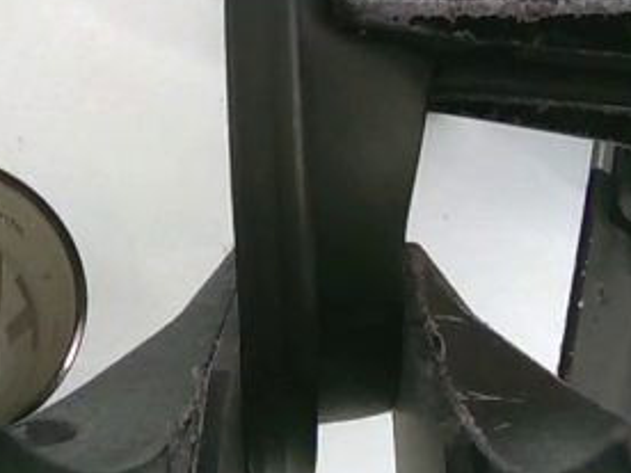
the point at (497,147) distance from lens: 0.509 metres
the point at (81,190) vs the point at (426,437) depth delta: 0.291 metres
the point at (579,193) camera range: 0.529 metres
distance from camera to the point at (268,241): 0.111 metres
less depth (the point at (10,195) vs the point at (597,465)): the point at (597,465)
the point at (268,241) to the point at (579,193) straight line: 0.450 metres
